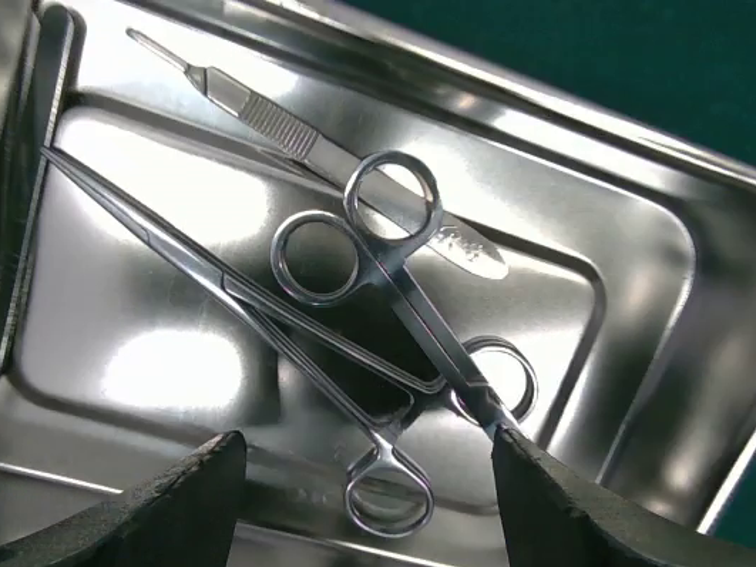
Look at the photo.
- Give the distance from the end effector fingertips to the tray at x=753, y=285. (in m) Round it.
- 0.12 m
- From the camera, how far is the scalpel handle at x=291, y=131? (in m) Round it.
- 0.16 m
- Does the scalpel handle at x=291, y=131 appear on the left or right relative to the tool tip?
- left
